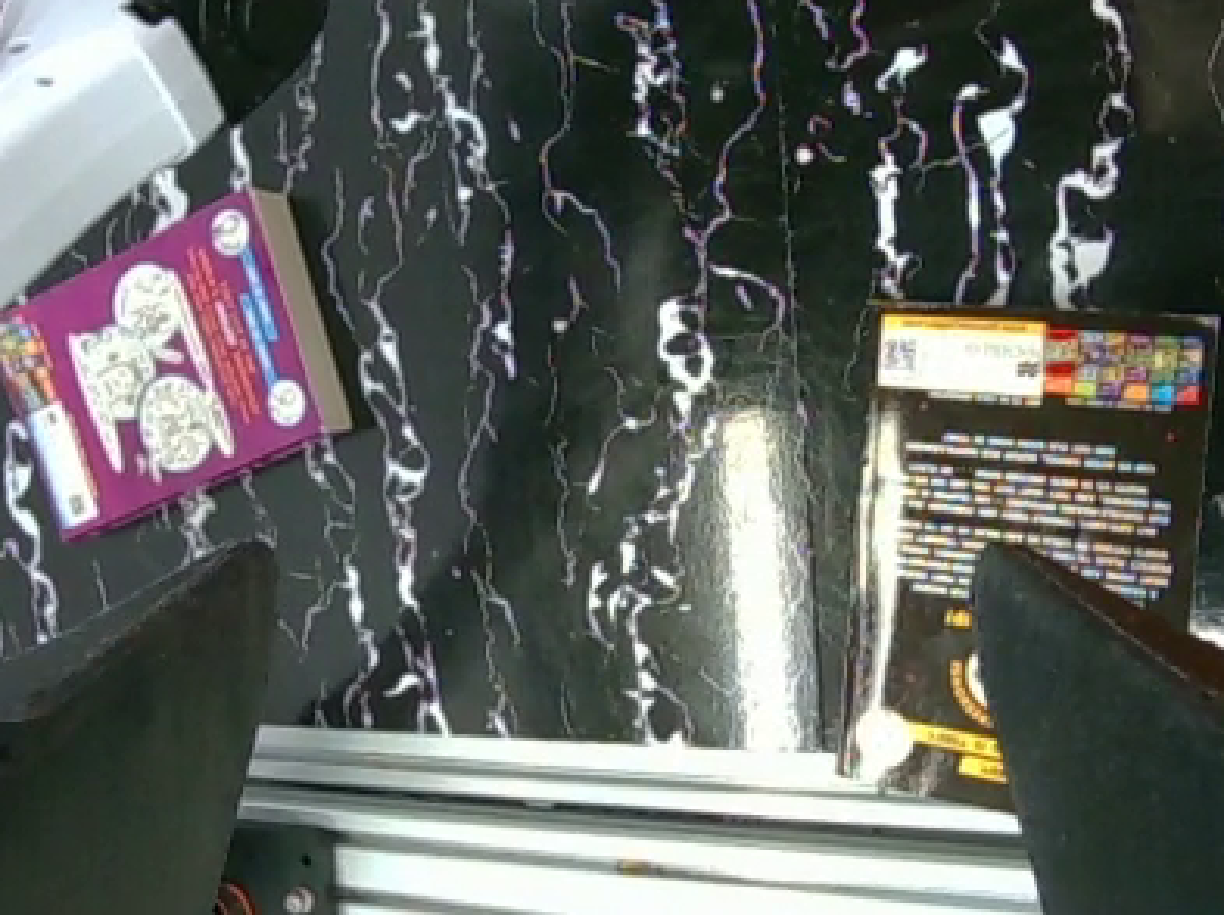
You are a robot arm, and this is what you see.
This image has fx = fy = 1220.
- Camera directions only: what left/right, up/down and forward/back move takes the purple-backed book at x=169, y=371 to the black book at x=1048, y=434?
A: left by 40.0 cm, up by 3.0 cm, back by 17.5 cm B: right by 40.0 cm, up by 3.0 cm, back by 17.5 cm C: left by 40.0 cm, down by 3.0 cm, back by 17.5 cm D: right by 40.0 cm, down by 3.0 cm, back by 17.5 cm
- D
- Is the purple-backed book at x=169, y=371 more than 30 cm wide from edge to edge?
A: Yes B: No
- B
